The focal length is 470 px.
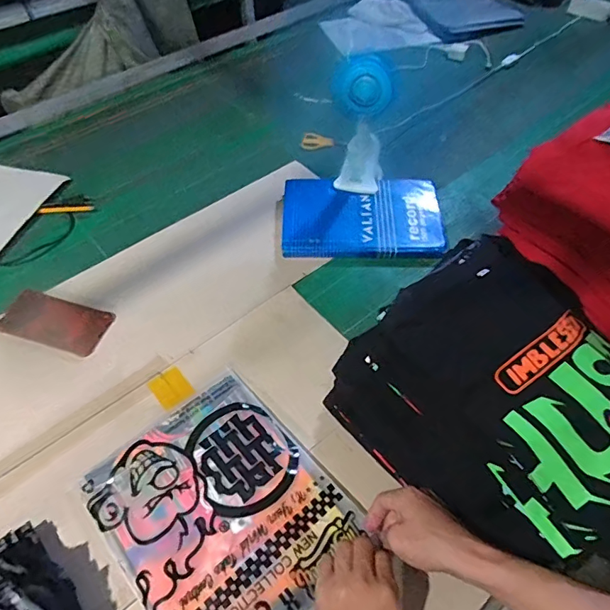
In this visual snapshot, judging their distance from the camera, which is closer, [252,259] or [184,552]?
[184,552]

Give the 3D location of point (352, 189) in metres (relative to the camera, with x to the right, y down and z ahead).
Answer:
(0.087, -0.212, 0.859)

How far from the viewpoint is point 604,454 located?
0.411 m

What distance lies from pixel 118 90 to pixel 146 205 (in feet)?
1.616

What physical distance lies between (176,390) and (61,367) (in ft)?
0.590

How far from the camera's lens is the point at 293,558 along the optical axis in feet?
1.691

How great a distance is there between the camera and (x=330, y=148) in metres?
0.992

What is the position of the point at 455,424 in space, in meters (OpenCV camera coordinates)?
(0.145, 0.115, 0.449)

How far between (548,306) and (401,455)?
0.226 meters

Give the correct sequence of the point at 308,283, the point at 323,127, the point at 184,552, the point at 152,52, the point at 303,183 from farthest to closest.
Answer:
the point at 152,52 > the point at 323,127 > the point at 303,183 > the point at 308,283 > the point at 184,552

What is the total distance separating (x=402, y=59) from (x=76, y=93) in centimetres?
81.9

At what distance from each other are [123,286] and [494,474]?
24.17 inches

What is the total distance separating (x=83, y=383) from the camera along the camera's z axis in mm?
677

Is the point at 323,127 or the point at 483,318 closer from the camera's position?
the point at 483,318

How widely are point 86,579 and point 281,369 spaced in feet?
1.115

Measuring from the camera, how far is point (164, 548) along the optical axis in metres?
0.527

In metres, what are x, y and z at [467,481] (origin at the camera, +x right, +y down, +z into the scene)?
(0.164, 0.178, 0.471)

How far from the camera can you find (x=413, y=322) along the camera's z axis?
18.46 inches

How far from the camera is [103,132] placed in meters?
1.034

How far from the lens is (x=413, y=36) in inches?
49.74

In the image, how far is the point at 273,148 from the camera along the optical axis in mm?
984

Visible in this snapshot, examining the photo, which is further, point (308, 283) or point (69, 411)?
point (308, 283)

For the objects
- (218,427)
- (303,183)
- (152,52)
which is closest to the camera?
(218,427)
